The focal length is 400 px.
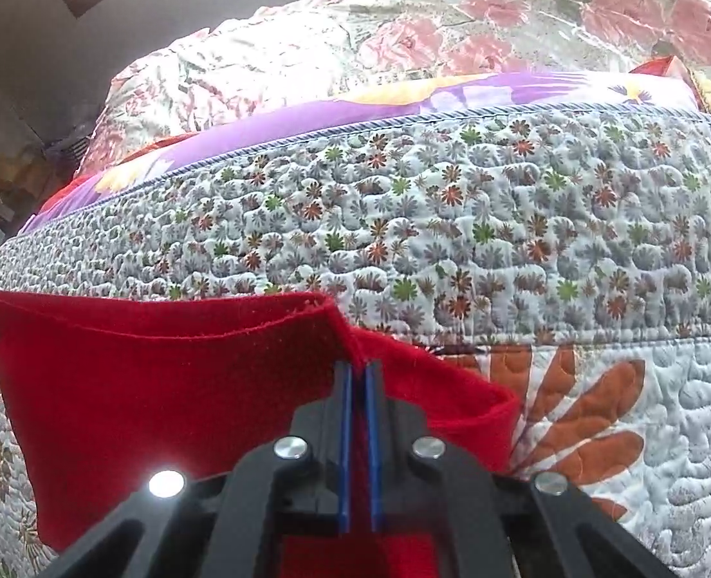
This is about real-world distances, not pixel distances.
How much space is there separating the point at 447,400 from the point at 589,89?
242 millimetres

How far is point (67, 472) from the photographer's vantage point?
162 millimetres

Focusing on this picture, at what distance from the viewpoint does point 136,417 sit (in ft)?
0.51

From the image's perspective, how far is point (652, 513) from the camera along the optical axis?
163 mm

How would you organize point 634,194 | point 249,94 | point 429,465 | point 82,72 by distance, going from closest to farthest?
point 429,465 < point 634,194 < point 249,94 < point 82,72

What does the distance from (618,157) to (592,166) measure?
22 mm

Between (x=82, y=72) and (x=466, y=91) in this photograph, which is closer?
(x=466, y=91)

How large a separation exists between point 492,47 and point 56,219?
33.99 inches

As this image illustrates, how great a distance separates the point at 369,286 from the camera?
25.0 cm

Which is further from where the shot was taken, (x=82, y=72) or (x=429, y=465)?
(x=82, y=72)

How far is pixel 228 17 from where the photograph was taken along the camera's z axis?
4.810ft

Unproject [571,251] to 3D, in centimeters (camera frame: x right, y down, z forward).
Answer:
(13.0, -2.1, 21.1)

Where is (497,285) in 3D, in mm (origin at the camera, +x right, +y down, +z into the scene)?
(85, -2, 225)

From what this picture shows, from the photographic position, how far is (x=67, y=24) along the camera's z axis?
1.30 meters

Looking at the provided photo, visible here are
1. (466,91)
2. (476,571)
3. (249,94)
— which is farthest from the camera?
(249,94)

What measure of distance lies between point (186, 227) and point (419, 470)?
0.31 m

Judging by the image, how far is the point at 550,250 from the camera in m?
0.22

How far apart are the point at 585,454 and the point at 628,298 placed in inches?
3.85

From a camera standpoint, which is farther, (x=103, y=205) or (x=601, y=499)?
(x=103, y=205)

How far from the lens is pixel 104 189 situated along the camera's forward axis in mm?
444

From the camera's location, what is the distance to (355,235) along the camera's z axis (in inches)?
10.27

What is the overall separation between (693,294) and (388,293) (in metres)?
0.20

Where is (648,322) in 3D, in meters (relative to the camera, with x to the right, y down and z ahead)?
(0.181, 0.022, 0.193)
